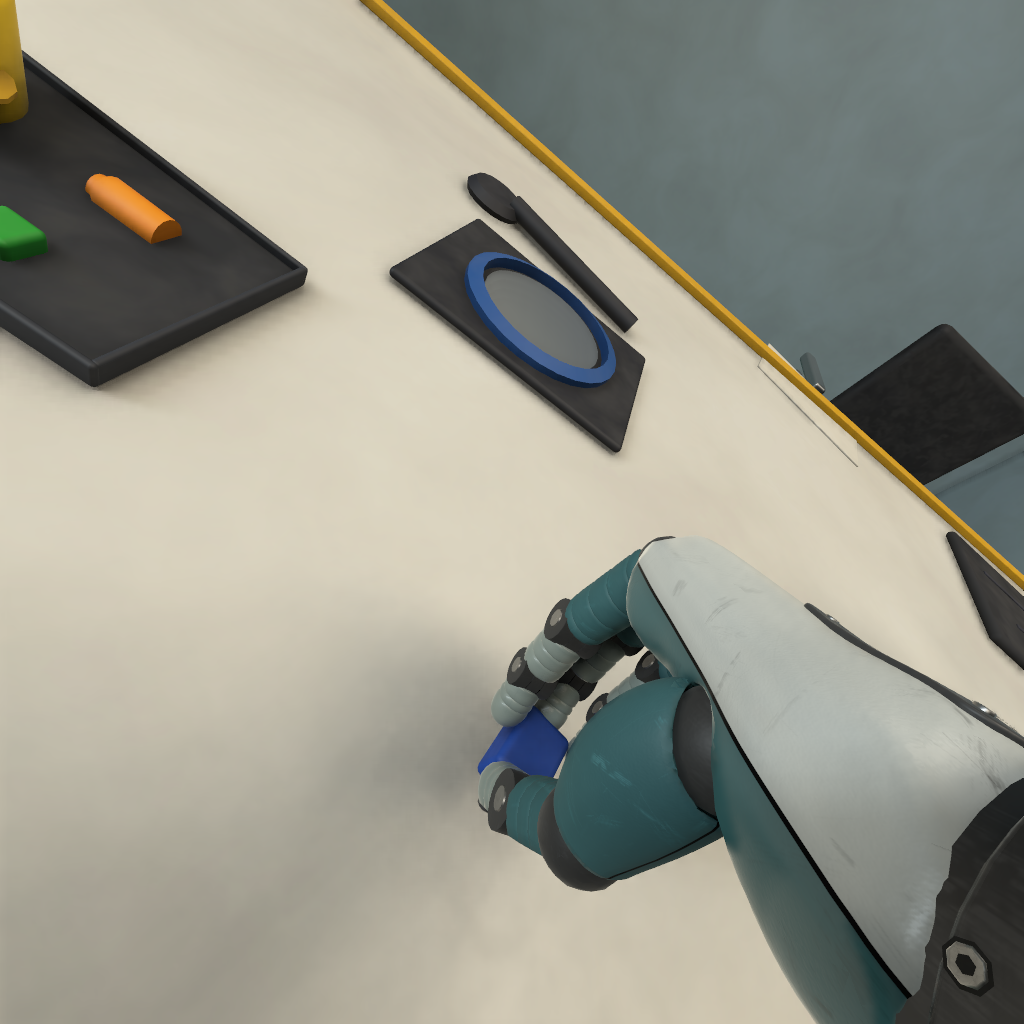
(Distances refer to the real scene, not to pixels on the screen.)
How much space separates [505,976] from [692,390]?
539 millimetres

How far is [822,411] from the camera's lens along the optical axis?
2.698 feet

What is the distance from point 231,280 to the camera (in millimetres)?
266

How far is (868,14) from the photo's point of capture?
2277mm

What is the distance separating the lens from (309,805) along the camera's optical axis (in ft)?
0.56

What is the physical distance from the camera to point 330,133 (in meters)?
0.43

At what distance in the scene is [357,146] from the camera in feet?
1.46

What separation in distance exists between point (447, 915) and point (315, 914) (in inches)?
1.81

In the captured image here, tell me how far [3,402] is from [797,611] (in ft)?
0.88

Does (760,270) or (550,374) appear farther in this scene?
(760,270)

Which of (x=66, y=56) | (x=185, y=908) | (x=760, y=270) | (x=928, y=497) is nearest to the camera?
(x=185, y=908)

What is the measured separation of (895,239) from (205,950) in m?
3.81

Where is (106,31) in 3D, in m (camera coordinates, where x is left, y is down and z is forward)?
(0.279, -0.330, 0.339)

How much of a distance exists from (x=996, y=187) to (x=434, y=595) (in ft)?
12.37

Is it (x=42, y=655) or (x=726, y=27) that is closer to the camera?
(x=42, y=655)

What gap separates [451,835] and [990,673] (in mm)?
728

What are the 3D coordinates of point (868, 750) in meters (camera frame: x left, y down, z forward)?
(-0.046, 0.030, 0.063)

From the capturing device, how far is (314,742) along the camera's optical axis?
180 millimetres

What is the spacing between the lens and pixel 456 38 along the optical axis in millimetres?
2783

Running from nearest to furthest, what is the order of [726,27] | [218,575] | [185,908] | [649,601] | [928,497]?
[649,601], [185,908], [218,575], [928,497], [726,27]

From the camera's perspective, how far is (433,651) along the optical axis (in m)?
0.22

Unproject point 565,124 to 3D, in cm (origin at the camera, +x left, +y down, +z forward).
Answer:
(-31.2, -226.3, 287.8)
